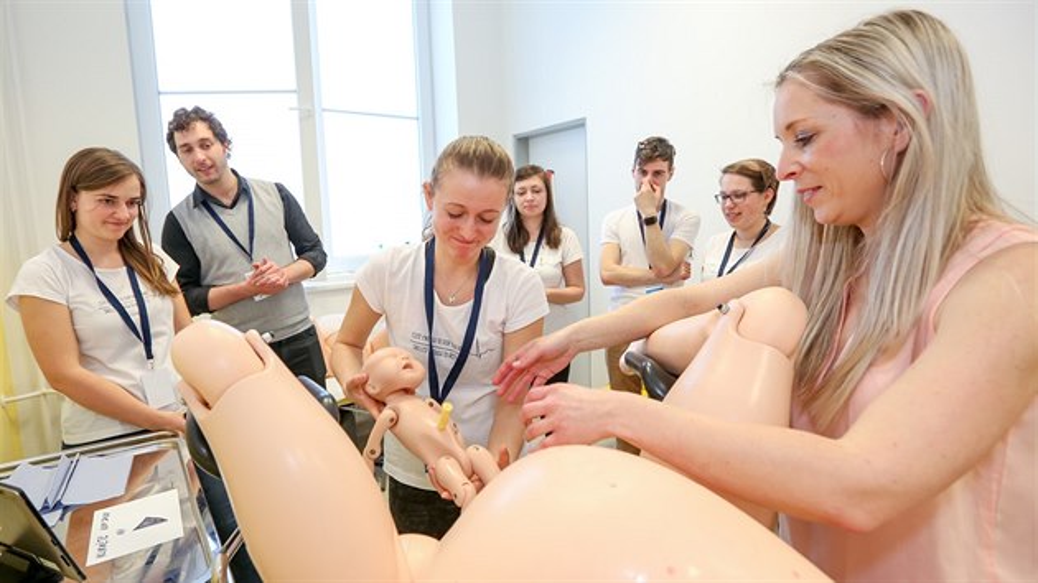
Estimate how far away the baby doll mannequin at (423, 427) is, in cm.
91.4
